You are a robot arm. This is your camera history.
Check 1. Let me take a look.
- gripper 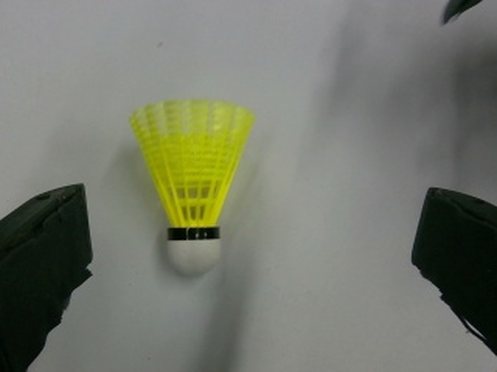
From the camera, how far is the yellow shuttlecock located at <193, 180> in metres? roughly 0.151m
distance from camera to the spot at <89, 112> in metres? roughly 0.198m
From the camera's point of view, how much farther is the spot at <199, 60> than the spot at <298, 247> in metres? roughly 0.037m
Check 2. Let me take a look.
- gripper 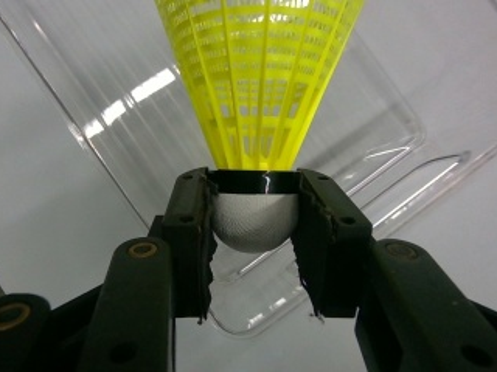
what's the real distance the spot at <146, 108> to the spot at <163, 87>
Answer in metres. roughly 0.015m
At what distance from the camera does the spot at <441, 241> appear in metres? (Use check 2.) roughly 0.210m
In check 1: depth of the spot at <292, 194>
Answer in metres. roughly 0.198m
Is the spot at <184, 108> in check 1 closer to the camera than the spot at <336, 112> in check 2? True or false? true
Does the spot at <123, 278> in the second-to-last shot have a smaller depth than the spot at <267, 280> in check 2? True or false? true
